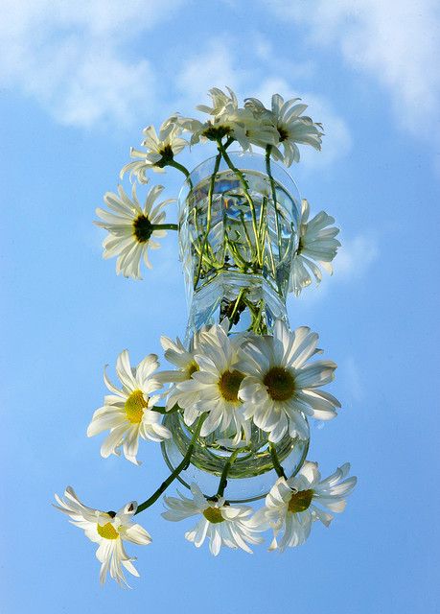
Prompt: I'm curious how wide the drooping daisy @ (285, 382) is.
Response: ~7.1 centimetres

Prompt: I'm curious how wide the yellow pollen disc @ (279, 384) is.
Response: ~2.2 centimetres

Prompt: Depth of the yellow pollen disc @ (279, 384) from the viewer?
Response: ~75.7 centimetres

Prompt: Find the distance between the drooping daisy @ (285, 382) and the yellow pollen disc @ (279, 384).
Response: ~0.4 centimetres

